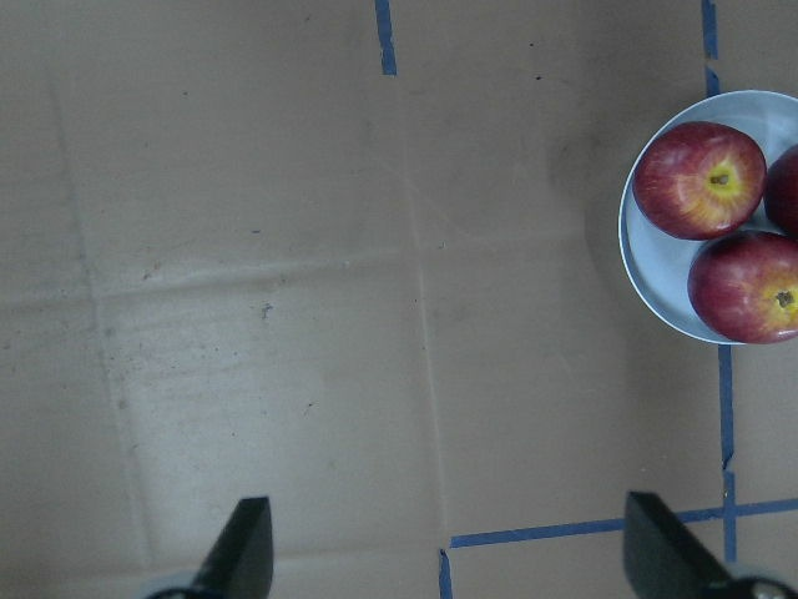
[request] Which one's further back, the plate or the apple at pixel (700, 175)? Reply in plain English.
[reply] The plate is the more distant one.
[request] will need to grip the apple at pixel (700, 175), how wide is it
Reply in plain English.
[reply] That'd be about 77 millimeters.
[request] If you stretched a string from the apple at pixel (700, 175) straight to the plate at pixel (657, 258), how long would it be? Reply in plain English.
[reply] 87 millimeters
